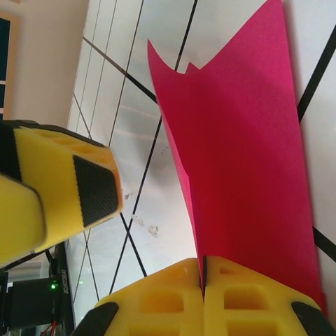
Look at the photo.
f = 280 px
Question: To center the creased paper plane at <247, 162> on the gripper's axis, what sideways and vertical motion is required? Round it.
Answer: 2 centimetres to the right, then 3 centimetres up

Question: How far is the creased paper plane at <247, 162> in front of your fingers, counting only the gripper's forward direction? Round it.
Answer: around 3 centimetres

